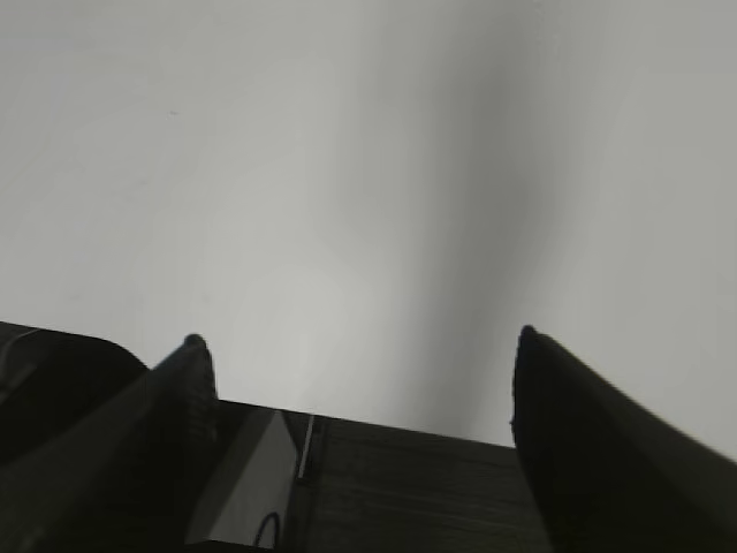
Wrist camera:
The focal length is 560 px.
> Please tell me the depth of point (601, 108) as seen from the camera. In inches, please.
Its depth is about 13.3 inches.
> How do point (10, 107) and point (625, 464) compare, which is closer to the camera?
Point (625, 464) is nearer.
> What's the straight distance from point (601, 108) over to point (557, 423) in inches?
Roughly 11.2 inches.
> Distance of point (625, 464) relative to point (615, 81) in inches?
Looks like 12.3 inches.
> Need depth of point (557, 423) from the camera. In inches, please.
It's roughly 3.9 inches from the lens.
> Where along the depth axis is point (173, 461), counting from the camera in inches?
Roughly 3.8 inches.
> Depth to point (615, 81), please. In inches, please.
The camera is 13.2 inches from point (615, 81).
